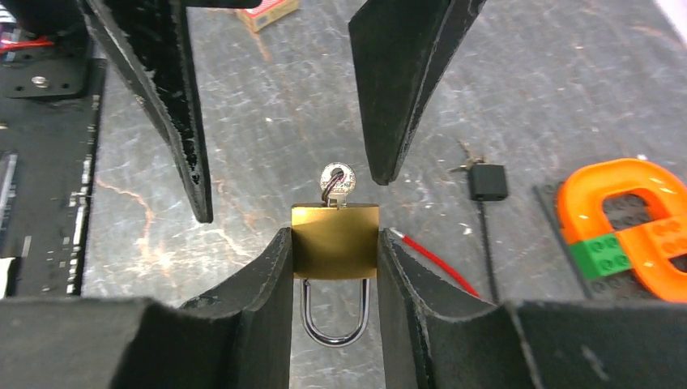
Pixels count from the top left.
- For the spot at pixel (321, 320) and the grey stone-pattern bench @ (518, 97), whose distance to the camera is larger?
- The grey stone-pattern bench @ (518, 97)
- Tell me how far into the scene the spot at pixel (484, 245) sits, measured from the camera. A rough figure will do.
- About 32 centimeters
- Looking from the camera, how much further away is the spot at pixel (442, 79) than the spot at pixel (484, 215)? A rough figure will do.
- About 7 centimeters
